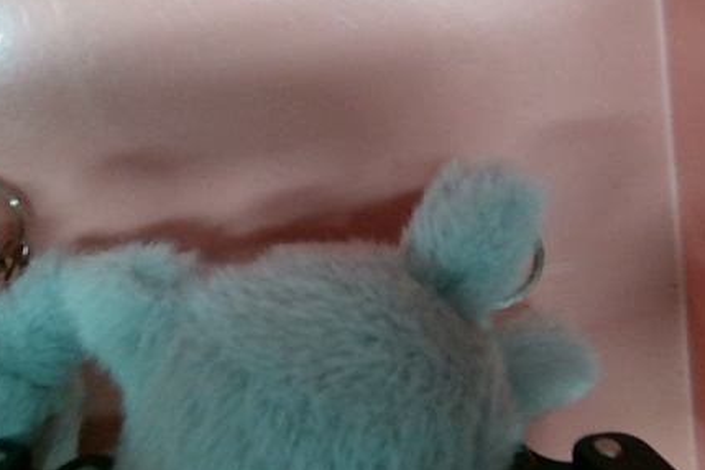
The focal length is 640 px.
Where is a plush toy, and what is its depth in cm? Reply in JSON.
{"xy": [322, 393], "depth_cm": 8.8}
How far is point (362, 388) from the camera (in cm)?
8.9
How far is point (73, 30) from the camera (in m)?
0.136
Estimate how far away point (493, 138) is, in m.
0.141
